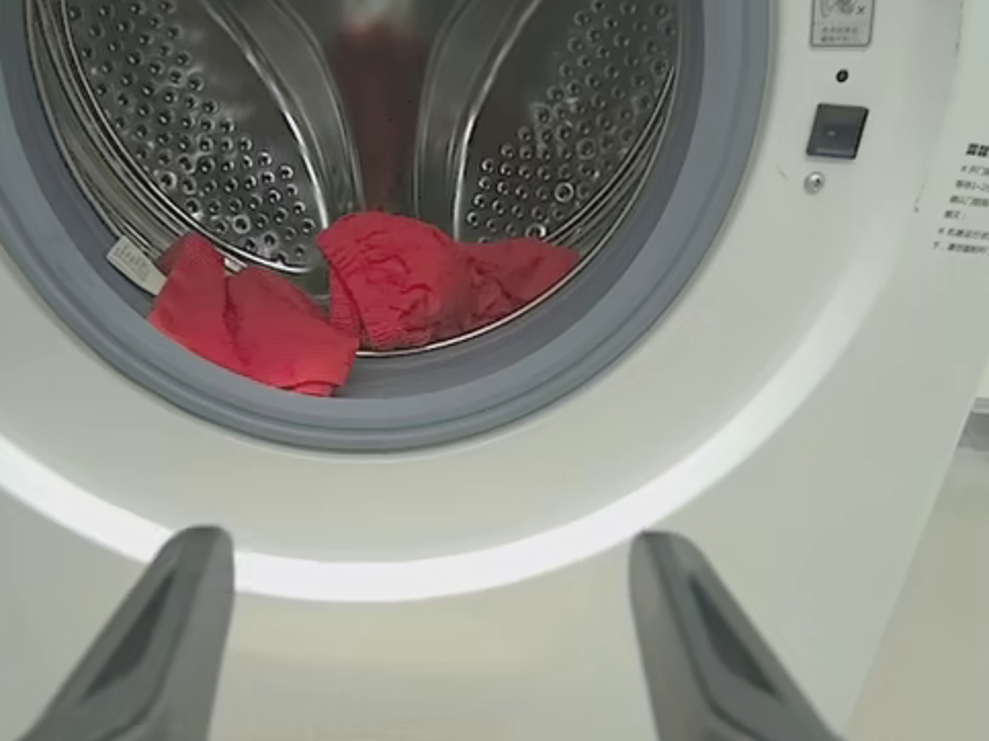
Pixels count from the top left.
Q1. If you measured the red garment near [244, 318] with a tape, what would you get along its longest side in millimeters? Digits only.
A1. 94

